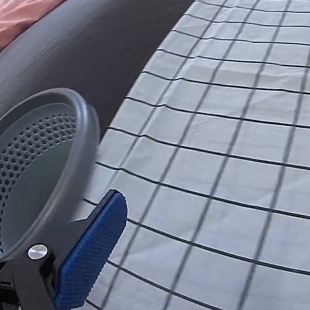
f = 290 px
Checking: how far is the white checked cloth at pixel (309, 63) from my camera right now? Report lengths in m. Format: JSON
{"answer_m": 0.244}

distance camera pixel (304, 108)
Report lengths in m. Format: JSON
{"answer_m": 0.219}

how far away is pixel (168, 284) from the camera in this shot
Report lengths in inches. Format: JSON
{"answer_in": 7.4}

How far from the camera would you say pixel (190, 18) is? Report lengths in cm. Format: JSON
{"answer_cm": 36.0}

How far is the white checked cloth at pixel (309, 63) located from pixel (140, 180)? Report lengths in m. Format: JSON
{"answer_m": 0.200}

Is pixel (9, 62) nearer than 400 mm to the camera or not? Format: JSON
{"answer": false}

